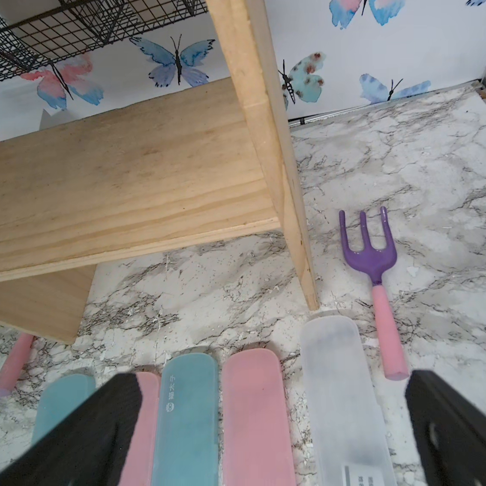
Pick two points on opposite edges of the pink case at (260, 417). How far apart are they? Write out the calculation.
Physical size ≈ 7.9 cm
Opposite edges: (223, 417), (287, 417)
Size in the image = 287 - 223 = 64 px
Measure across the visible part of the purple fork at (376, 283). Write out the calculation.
Physical size ≈ 21.7 cm
Opposite edges: (360, 212), (399, 379)
Size in the image = √((399 - 360)² + (379 - 212)²) = 171 px
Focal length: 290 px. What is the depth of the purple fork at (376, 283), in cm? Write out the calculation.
Distance from the camera = focal length × physical size / size in the image = 290 × 21.7 / 171 = 36.8 cm
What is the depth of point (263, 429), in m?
0.33
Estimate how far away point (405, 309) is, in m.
0.37
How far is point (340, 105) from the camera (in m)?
0.61
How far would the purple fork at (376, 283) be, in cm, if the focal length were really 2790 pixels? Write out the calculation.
Distance from the camera = focal length × physical size / size in the image = 2790 × 21.7 / 171 = 354.1 cm
